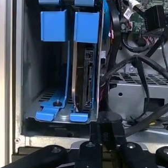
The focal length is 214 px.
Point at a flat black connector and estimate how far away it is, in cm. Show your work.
Pixel: (155, 17)
Endpoints: (152, 6), (156, 28)
Size in the image = √((156 - 152)² + (28 - 6)²) = 22 px
True size ≈ 1.3 cm
Distance = focal length × true size / size in the image = 214 × 1.3 / 22 = 12.6 cm
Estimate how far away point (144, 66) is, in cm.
33.6
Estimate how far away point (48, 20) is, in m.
0.186
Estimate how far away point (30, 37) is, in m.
0.210
